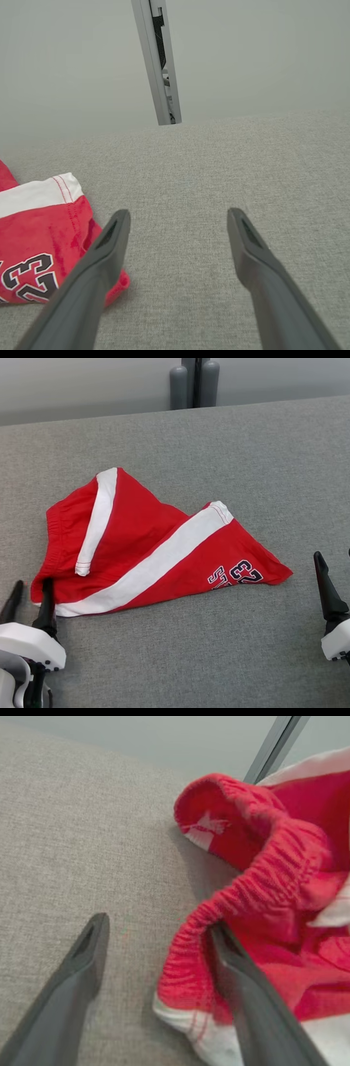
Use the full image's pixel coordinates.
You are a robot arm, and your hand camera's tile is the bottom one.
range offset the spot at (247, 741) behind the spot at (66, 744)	11.8 inches
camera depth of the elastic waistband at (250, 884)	3.6 inches
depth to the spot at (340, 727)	22.0 inches
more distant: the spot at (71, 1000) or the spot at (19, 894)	the spot at (19, 894)
